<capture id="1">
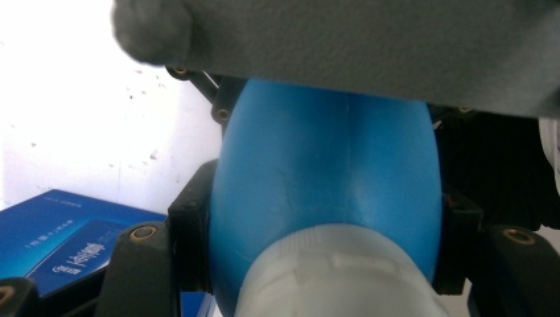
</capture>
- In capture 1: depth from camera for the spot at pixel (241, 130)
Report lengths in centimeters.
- It's about 7.4 centimetres away.
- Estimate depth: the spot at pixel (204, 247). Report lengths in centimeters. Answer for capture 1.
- That's 7.5 centimetres.
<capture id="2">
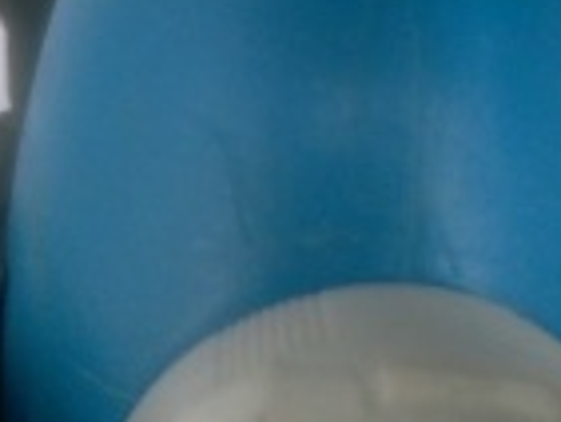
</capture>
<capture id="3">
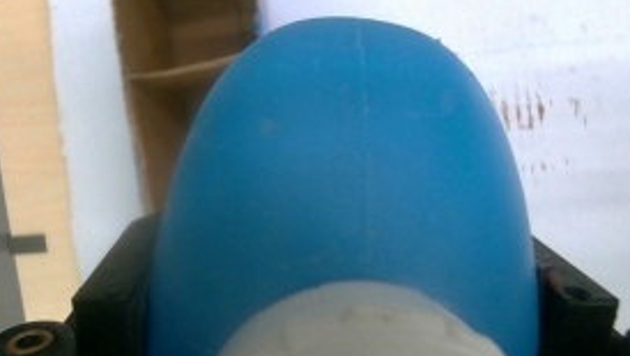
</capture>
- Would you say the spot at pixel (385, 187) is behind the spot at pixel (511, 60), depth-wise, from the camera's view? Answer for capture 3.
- no
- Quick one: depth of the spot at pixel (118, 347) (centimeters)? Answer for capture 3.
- Roughly 7.0 centimetres from the viewpoint.
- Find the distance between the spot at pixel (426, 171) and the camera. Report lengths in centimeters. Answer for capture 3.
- That's 7.4 centimetres.
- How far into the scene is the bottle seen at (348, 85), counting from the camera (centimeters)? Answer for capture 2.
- Maybe 6.5 centimetres.
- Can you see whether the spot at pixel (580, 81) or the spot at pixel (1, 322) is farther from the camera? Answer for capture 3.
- That would be the spot at pixel (1, 322).
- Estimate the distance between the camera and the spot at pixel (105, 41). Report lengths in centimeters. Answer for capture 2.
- Its depth is about 7.1 centimetres.
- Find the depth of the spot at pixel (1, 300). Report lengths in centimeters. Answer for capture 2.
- The depth is 7.8 centimetres.
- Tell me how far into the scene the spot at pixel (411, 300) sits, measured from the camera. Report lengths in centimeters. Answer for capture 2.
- Depth: 6.3 centimetres.
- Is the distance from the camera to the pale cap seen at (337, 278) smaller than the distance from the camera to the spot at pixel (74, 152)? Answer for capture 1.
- yes
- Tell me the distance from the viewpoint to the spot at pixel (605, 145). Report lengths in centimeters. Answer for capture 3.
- It's 51.8 centimetres away.
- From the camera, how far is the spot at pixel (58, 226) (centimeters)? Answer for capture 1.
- About 31.1 centimetres.
